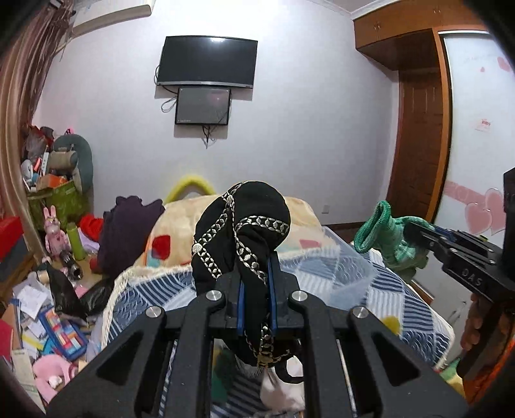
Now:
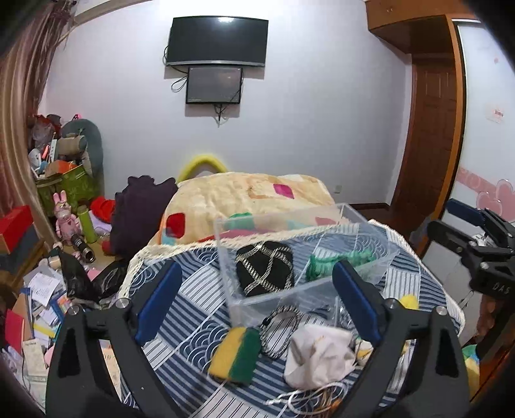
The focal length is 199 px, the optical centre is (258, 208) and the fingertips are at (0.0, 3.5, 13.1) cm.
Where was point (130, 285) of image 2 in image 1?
[114, 304]
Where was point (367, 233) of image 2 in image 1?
[348, 256]
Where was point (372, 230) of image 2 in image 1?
[353, 252]
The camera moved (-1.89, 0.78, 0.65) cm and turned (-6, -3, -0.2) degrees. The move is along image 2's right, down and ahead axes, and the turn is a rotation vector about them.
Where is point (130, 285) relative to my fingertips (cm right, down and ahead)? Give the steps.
Match in image 1: (114, 304)
Lens distortion: too large to triangulate
Depth ≈ 26.4 cm
Right of the camera ≈ -21.3 cm
Down from the camera ≈ 13.0 cm
Offset = (right, down, depth) - fingertips = (-21.3, 13.0, 26.4) - (0.0, 3.5, 13.1) = (-21.3, 9.5, 13.3) cm
Between the fingers? no
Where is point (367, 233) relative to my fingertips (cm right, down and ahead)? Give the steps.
Match in image 1: (348, 256)
Lens distortion: too large to triangulate
Depth ≈ 30.7 cm
Right of the camera ≈ 19.2 cm
Down from the camera ≈ 4.5 cm
Offset = (right, down, depth) - fingertips = (19.2, 4.5, 30.7) - (0.0, 3.5, 13.1) = (19.2, 1.0, 17.6) cm
Between the fingers? no
